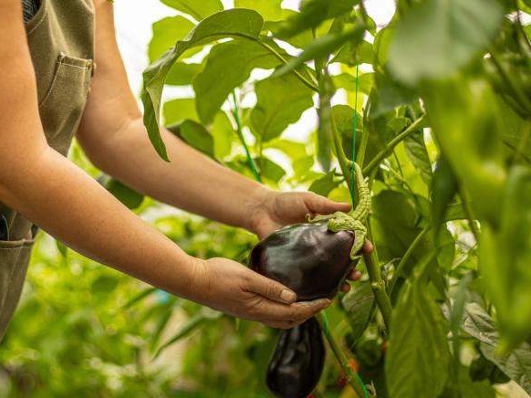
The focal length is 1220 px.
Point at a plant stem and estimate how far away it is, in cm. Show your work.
Position in the image: (368, 257)
Opposite edges: (331, 117), (388, 330)
Apparent span = √((388 − 331)² + (330 − 117)²) = 220 px
Physical span ≈ 22.7 cm
Distance from the camera = focal length × physical span ÷ apparent span = 1220 × 22.7 ÷ 220 = 125.9 cm
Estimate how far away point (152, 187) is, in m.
1.550
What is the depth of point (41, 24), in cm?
130.2
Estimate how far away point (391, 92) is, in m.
0.923
